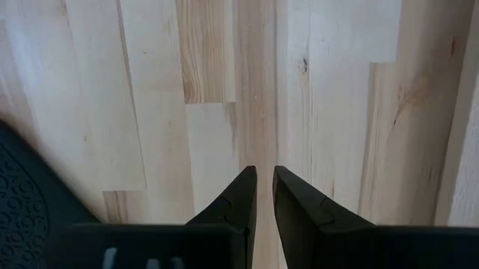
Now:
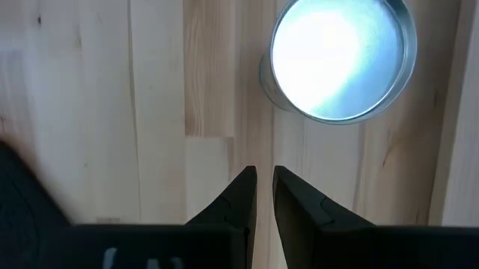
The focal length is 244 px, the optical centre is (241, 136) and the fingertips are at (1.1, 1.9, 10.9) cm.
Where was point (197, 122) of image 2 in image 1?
[197, 88]
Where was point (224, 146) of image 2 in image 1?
[226, 113]
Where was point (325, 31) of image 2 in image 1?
out of view
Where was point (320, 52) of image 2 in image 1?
out of view
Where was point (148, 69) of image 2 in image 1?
[140, 34]
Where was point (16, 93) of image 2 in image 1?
[6, 66]
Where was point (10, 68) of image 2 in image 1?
out of view
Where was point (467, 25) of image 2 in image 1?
out of view
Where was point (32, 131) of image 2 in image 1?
[27, 105]
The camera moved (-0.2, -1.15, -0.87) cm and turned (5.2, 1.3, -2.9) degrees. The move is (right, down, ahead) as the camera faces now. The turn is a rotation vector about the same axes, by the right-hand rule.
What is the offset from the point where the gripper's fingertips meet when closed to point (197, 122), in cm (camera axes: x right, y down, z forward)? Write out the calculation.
Same point in image 1: (197, 88)
Lens distortion: small
Corrected for the turn = (197, 88) rotated by (-5.2, -1.3, 2.9) degrees = (194, 108)
Parallax in y = 108 - 122 = -14 px
Pixels from centre = 108 - 136 = -28 px
Depth = (focal length * move down - pixels from centre * move ahead) / parallax = (244 * (-1.15) - (-28) * (-0.87)) / (-14) = (-280.6 - 24.36) / (-14) = -304.96 / (-14) = 21.8 cm
Right of the camera = (x - centre x) * depth / focal length = (197 - 241) * 21.8 / 244 = -3.9 cm
Down from the camera = (y - centre y) * depth / focal length = (122 - 136) * 21.8 / 244 = -1.3 cm
From the fingertips = (right, down, depth) - fingertips = (-3.9, -1.3, 21.8) - (1.1, 1.9, 10.9) = (-5.0, -3.2, 10.9) cm
Would the fingertips close on that exact spot? no
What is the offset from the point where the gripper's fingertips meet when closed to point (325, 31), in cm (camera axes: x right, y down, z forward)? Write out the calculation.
Same point in image 1: out of view, so can't triangulate
Depth ≈ 11.3 cm
Right of the camera = (x - centre x) * depth / focal length = (325 - 241) * 11.3 / 244 = 3.9 cm
Down from the camera = (y - centre y) * depth / focal length = (31 - 136) * 11.3 / 244 = -4.9 cm
From the fingertips = (right, down, depth) - fingertips = (3.9, -4.9, 11.3) - (1.1, 1.9, 10.9) = (2.8, -6.8, 0.4) cm
Would the fingertips close on that exact spot? no
